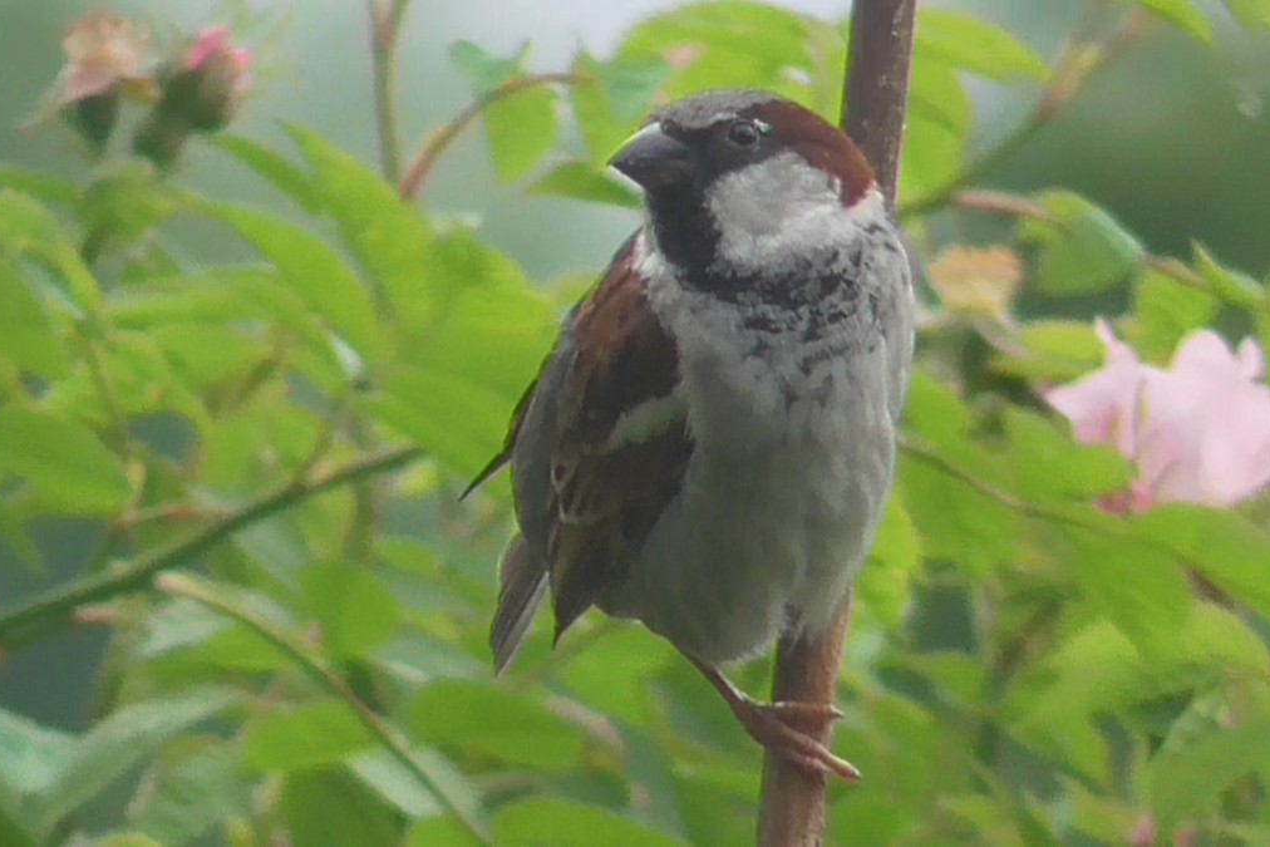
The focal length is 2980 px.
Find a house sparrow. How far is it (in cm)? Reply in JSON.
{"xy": [722, 404], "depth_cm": 57.1}
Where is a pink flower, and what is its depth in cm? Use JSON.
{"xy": [1182, 420], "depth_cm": 56.2}
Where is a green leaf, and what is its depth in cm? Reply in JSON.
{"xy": [1248, 564], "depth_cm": 52.4}
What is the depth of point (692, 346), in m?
0.570
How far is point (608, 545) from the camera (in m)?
0.598
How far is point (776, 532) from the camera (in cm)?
58.3
